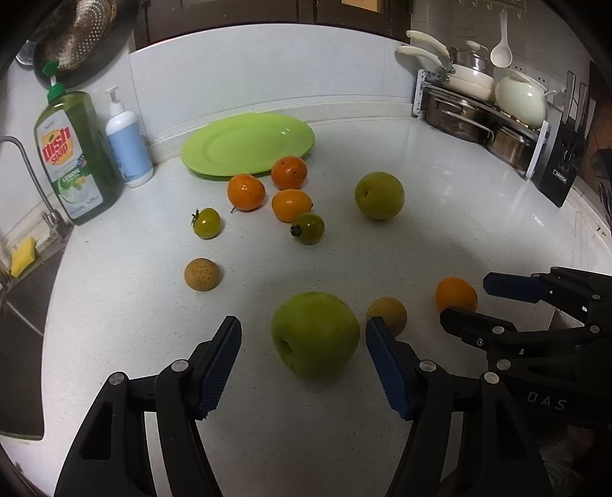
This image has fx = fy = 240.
Between saying the white pump bottle at pixel (128,149) is on the photo's right and saying it is on the photo's left, which is accurate, the first or the second?
(1) the second
(2) the first

(1)

After a 180-degree roll of the camera about its lens axis, is the white pump bottle at pixel (128,149) pictured to the left or right of the yellow-green apple at pixel (379,195)?
(1) right
(2) left

(1)

Pushing a blind up over this picture from the bottom, which disappears first: the yellow-green apple at pixel (379,195) or the big green apple at pixel (316,338)?
(1) the big green apple
(2) the yellow-green apple

(1)

